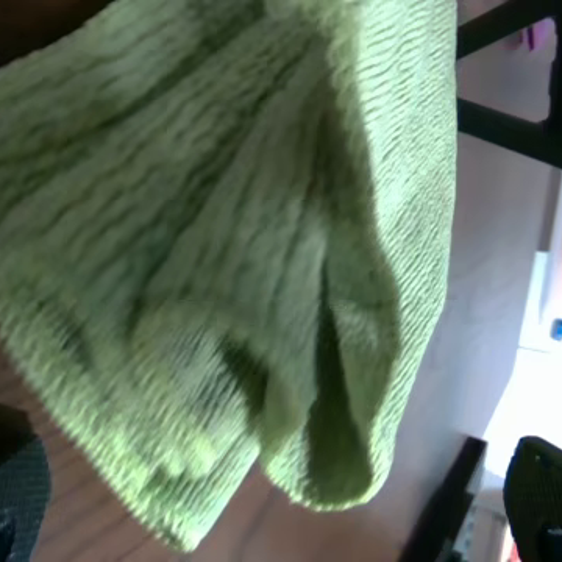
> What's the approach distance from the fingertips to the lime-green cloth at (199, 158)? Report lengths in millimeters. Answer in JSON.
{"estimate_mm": 29}
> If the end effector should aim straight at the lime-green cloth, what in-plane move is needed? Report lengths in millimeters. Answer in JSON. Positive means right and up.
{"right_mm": -13, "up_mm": 50}
